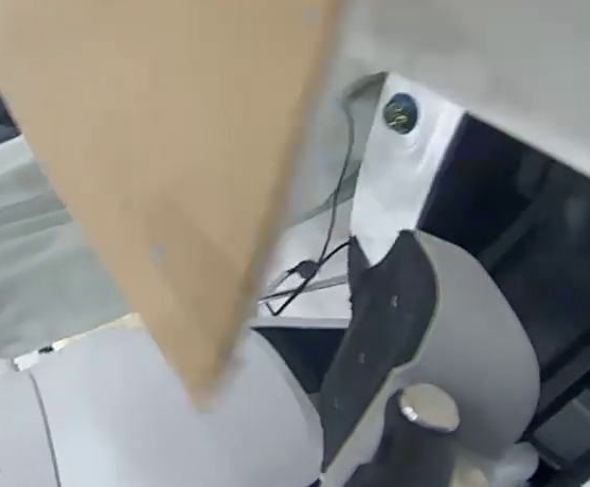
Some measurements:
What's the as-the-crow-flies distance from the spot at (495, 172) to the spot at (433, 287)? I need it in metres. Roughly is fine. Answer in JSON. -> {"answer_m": 0.61}
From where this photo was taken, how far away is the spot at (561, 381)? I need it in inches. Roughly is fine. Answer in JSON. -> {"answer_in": 26}
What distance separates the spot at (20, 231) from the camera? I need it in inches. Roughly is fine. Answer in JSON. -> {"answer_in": 29}
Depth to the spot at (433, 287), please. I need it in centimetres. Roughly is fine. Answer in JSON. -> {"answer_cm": 10}
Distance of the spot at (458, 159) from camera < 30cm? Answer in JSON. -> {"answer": false}
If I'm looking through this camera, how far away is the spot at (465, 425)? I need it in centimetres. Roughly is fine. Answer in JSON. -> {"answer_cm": 9}
